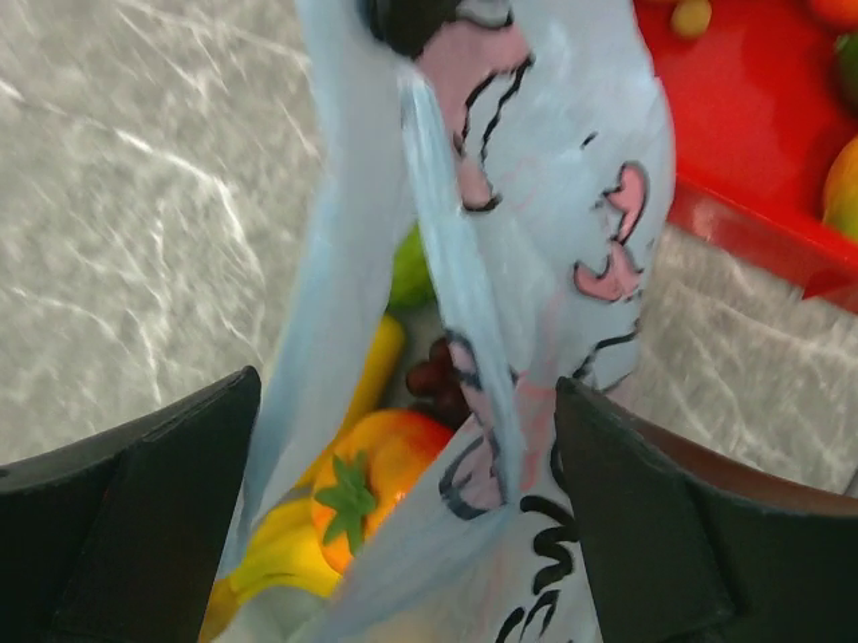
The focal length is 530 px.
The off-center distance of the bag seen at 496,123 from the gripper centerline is 2.3 cm to the right.
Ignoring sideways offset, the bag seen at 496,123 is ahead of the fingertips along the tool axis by 4.2 cm.
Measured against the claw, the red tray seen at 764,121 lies right.
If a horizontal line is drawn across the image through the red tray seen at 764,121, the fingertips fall below it.
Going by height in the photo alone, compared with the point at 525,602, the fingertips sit higher.
